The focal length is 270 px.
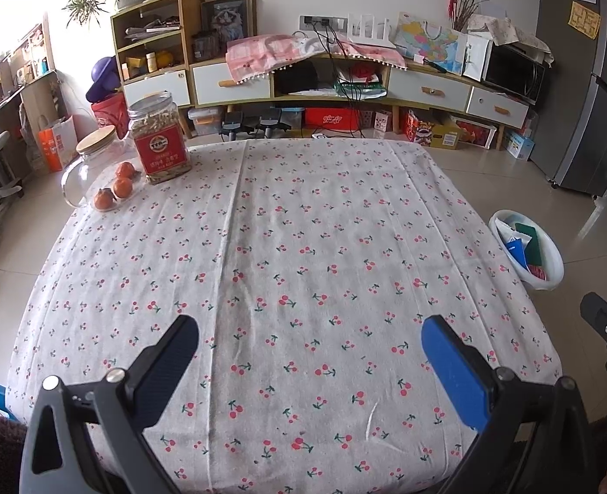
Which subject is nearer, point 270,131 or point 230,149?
point 230,149

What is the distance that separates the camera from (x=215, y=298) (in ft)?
0.909

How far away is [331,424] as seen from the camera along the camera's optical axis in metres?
0.194

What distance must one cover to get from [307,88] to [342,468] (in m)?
1.346

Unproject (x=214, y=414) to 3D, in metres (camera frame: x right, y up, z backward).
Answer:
(-0.080, -0.149, -0.195)

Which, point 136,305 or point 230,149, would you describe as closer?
point 136,305

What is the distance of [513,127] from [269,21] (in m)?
1.525

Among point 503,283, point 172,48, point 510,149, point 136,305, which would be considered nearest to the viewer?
point 136,305

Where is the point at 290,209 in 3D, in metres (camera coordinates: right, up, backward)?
(-0.019, 0.054, -0.382)

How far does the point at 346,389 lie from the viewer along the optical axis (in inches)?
8.52

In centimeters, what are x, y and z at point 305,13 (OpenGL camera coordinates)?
(0.1, 117.7, -96.6)

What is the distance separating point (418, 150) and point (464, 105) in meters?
0.979

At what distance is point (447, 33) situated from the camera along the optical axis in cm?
94.5

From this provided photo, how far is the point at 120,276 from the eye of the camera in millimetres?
293

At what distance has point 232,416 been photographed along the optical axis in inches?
7.71

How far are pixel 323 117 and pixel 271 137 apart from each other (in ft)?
0.985

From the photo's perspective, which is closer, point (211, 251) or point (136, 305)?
point (136, 305)

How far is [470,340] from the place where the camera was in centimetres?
23.9

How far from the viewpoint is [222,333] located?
9.84 inches

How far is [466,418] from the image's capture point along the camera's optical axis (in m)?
0.061

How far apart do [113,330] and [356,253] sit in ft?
1.023

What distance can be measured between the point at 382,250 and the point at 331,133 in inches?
42.18

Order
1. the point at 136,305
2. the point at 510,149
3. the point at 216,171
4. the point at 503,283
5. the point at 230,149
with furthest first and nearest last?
the point at 510,149
the point at 230,149
the point at 216,171
the point at 503,283
the point at 136,305
